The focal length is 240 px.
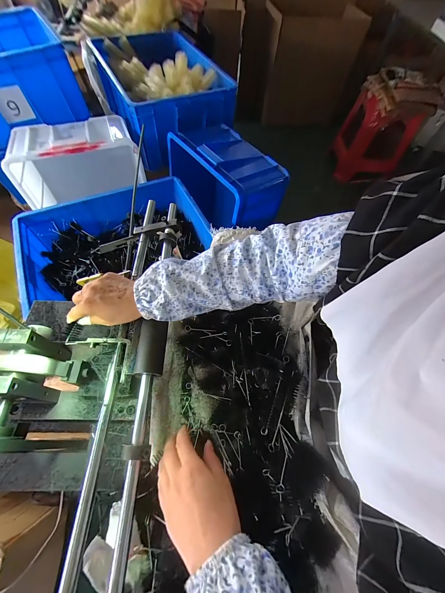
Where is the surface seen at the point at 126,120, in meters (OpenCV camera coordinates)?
(-0.360, -0.656, 0.908)

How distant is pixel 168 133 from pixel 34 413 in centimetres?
86.9

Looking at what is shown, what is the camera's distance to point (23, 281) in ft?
2.061

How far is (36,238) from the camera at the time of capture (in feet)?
2.558

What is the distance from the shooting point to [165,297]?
327mm

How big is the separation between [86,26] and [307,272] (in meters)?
1.406

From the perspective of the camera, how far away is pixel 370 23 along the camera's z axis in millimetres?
1679

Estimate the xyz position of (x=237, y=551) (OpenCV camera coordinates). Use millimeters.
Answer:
(13, 212, 202)

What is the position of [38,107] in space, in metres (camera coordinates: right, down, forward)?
(-0.652, -0.670, 0.861)

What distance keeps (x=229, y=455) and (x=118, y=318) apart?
0.860 ft

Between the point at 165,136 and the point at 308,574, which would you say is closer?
the point at 308,574

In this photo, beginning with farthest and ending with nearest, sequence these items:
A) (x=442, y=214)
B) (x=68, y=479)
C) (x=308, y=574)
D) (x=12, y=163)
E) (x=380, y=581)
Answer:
(x=12, y=163)
(x=68, y=479)
(x=308, y=574)
(x=380, y=581)
(x=442, y=214)

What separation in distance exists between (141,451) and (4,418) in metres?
0.193

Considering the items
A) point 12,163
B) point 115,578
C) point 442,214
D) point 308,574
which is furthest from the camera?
point 12,163

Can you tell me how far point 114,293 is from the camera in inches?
13.36

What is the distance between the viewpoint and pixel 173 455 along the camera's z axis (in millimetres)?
278

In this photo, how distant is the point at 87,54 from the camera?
1047 mm

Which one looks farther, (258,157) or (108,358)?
(258,157)

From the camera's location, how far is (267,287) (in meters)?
0.331

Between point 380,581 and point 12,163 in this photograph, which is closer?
point 380,581

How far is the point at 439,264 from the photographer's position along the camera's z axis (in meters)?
0.146

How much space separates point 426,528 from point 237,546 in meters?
0.145

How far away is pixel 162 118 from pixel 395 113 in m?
1.434
